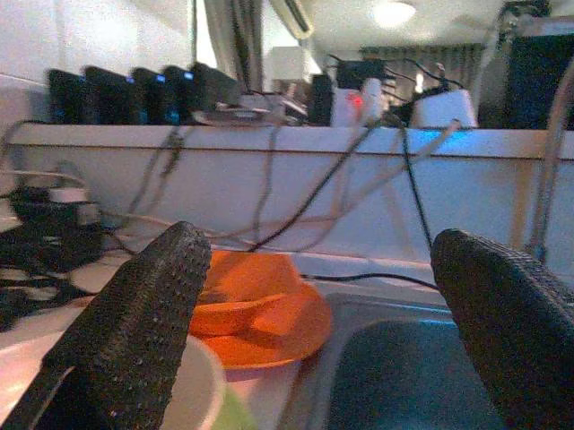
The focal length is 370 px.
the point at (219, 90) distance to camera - 25.7 inches
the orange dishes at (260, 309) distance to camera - 14.7 inches
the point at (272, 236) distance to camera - 20.0 inches
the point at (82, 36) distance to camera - 32.4 inches
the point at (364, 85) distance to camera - 20.6 inches
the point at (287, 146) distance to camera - 20.9 inches
